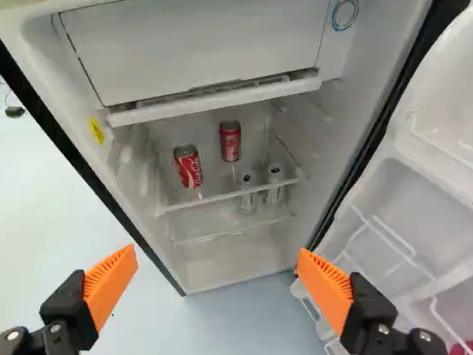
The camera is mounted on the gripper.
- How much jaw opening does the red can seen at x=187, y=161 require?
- 5.4 centimeters.
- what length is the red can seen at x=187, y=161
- 10.9 centimeters.
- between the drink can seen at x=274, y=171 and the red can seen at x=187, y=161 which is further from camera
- The drink can.
